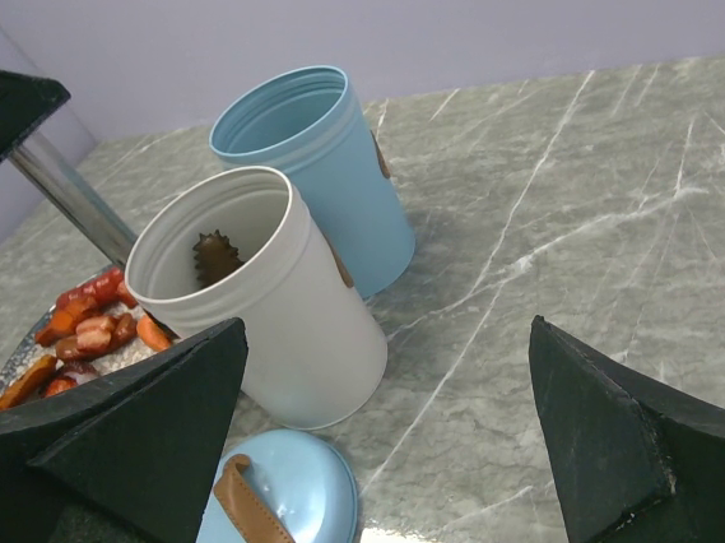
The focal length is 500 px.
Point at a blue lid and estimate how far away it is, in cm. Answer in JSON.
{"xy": [297, 473], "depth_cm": 30.5}
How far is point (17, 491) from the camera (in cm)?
6.3
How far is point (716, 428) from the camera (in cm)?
6.9
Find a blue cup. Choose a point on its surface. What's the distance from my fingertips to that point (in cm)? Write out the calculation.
Where the fingertips would meet: at (383, 332), depth ≈ 14.9 cm
Blue cup: at (323, 125), depth ≈ 31.7 cm
Ahead = object depth − fingertip depth = 31.7 − 14.9 = 16.8 cm
Right of the fingertips ≈ -4.5 cm
Down from the fingertips ≈ -11.0 cm
Distance = √(ahead² + right² + down²) = √(16.8² + (-4.5)² + (-11.0)²) = 20.6 cm
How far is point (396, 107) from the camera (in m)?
0.61
